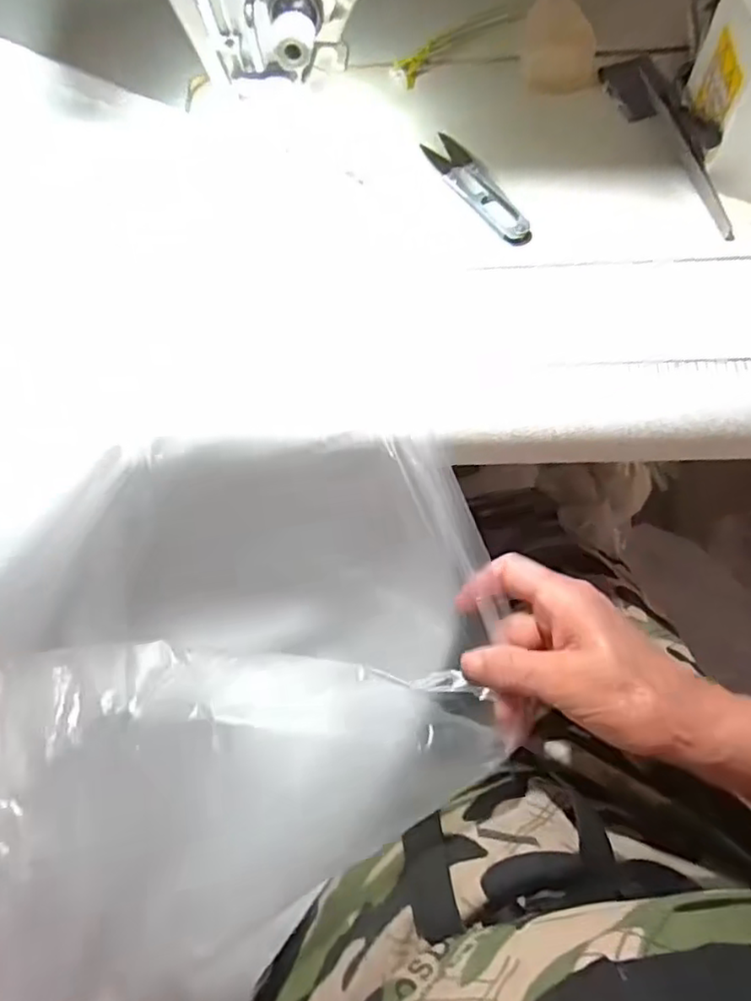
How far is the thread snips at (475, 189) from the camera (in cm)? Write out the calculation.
Edges: (421, 143), (519, 246)
Physical size ≈ 8.6 cm
Size in the image = √((519 - 421)² + (246 - 143)²) = 142 px
Focal length ≈ 640 px
Depth = focal length × physical size / size in the image = 640 × 8.6 / 142 = 38.8 cm
